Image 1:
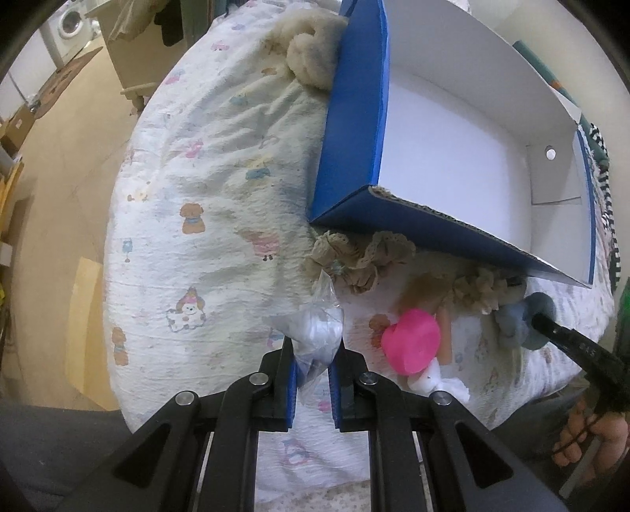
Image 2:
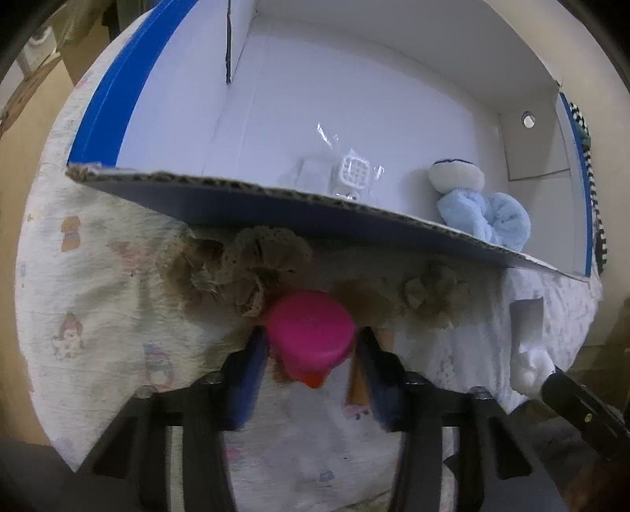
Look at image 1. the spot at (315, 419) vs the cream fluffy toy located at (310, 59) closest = the spot at (315, 419)
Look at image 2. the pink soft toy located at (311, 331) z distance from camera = 4 inches
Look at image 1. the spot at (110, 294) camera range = 5 inches
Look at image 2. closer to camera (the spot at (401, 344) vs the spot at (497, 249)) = the spot at (497, 249)
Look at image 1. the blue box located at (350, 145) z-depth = 4 inches
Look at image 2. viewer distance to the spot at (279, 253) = 4 inches
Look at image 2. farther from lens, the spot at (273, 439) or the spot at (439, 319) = the spot at (439, 319)
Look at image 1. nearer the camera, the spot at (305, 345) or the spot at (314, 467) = the spot at (305, 345)
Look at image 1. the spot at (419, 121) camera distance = 8 inches
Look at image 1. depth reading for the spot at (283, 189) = 7 inches
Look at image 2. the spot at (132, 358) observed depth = 4 inches
